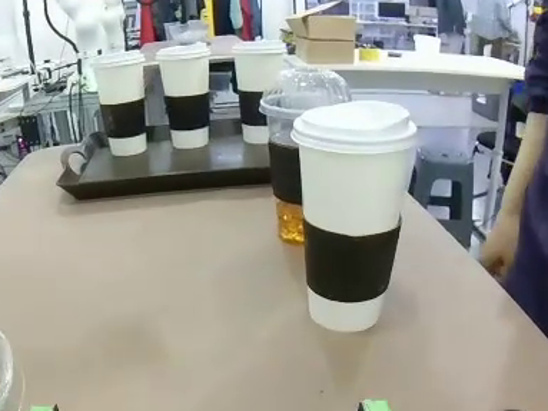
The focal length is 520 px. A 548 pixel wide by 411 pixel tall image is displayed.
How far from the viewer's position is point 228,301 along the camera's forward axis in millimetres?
446

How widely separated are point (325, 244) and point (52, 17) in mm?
2459

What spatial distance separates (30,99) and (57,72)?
23.5 cm

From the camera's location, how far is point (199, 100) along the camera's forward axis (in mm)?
834

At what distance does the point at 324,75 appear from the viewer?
1.570 ft

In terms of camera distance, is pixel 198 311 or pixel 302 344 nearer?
pixel 302 344

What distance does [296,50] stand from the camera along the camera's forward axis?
2088 millimetres

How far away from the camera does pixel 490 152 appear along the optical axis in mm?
2641

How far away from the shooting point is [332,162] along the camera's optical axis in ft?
1.132

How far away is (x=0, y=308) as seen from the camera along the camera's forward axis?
43.3 cm

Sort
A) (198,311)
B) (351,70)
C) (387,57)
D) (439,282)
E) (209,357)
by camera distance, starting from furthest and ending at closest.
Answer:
1. (387,57)
2. (351,70)
3. (439,282)
4. (198,311)
5. (209,357)

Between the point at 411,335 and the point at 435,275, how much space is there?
106mm

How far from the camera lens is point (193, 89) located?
0.821 m

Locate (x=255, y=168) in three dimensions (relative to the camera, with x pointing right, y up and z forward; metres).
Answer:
(-0.024, 0.050, 0.697)

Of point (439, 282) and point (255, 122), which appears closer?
point (439, 282)

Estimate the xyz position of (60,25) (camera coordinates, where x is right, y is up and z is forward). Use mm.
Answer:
(-1045, 940, 2367)

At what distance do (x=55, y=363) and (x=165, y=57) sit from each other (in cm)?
56.2

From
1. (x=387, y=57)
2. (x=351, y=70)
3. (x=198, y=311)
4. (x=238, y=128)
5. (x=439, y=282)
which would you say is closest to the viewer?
(x=198, y=311)

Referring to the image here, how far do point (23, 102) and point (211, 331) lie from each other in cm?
253.2

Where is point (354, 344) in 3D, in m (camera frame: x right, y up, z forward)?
(0.064, -0.106, 0.390)

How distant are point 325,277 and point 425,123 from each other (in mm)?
4685

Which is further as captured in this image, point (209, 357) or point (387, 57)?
point (387, 57)

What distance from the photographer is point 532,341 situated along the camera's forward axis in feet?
1.266
